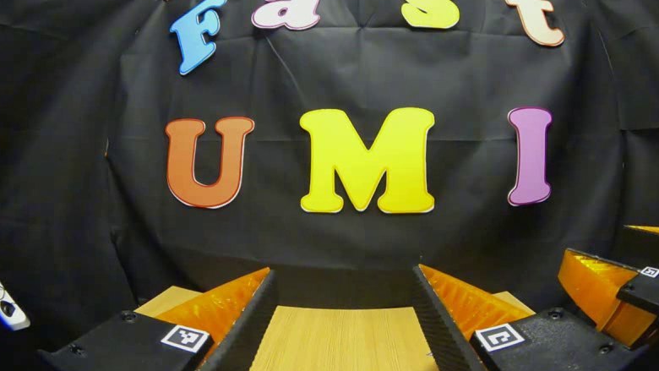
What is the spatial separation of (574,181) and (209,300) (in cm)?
47.4

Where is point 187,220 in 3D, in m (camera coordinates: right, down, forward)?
(-0.220, 0.065, 0.379)

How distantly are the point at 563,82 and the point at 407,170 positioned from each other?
31.1 cm

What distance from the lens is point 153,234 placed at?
0.386m

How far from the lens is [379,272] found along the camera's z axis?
0.349 m

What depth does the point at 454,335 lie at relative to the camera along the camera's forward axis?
0.072 metres

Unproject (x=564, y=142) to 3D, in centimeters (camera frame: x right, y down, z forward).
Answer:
(35.3, -6.4, 28.9)

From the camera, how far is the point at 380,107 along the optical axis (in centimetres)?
32.6

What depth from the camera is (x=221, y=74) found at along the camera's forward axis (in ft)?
1.161

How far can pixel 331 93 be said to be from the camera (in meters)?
0.333

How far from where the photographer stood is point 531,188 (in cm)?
30.0

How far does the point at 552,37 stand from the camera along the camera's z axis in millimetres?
264

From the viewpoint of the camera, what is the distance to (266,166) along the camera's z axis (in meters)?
0.358

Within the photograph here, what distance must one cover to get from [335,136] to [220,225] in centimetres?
22.1

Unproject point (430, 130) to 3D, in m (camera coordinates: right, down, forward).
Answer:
(0.125, -0.076, 0.312)

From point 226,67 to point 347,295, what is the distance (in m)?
0.418

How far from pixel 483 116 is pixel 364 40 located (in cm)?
19.6

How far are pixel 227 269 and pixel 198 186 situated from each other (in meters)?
0.147
